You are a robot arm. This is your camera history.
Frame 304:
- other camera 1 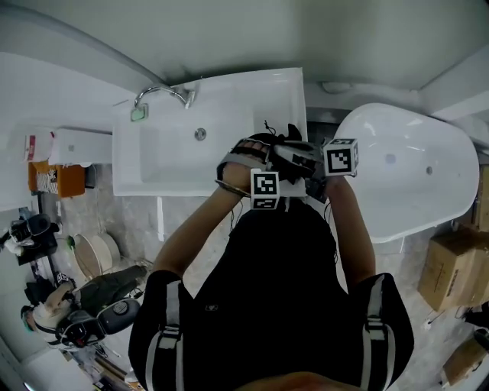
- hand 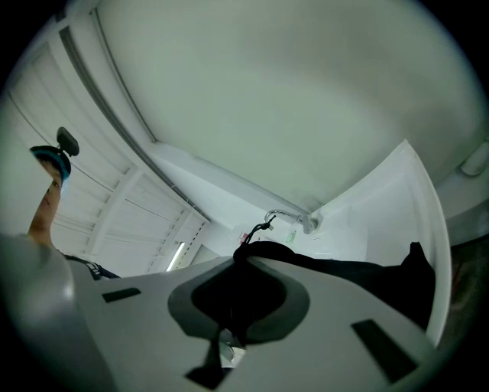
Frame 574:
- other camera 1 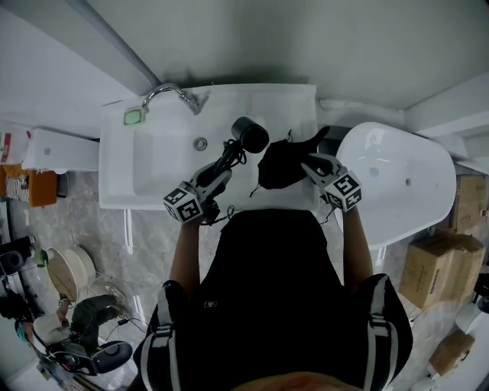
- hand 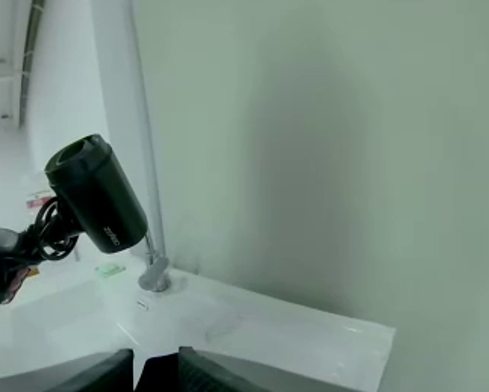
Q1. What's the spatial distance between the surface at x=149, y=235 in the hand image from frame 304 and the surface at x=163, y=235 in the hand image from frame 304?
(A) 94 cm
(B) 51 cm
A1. (B) 51 cm

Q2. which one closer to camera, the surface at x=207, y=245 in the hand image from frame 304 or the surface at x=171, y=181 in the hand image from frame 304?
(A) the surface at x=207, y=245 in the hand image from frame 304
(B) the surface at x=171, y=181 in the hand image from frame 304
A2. (B) the surface at x=171, y=181 in the hand image from frame 304

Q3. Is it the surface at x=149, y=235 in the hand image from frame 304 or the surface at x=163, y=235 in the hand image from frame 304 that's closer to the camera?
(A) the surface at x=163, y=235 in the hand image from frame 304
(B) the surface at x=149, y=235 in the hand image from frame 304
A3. (B) the surface at x=149, y=235 in the hand image from frame 304

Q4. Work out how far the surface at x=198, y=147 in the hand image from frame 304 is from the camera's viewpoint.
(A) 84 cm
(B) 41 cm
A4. (A) 84 cm

